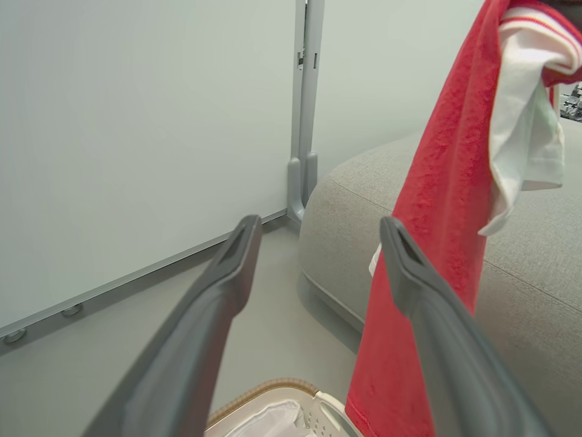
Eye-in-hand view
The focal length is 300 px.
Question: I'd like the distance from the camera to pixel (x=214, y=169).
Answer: 67.7 centimeters.

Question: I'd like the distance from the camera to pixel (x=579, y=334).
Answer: 29.7 centimeters.

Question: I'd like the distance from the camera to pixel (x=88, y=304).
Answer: 67.8 centimeters.

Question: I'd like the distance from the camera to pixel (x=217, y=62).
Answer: 57.2 centimeters.

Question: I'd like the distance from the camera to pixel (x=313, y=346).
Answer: 61.2 centimeters.

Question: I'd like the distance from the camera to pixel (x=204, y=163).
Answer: 65.4 centimeters.

